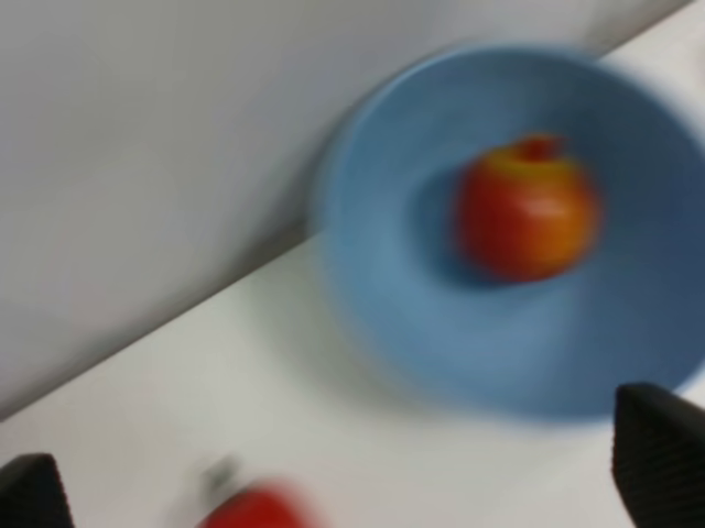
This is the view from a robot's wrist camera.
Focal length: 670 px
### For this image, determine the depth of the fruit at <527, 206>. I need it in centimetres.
Around 36.2 centimeters.

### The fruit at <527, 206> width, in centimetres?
Somewhere near 8.2 centimeters.

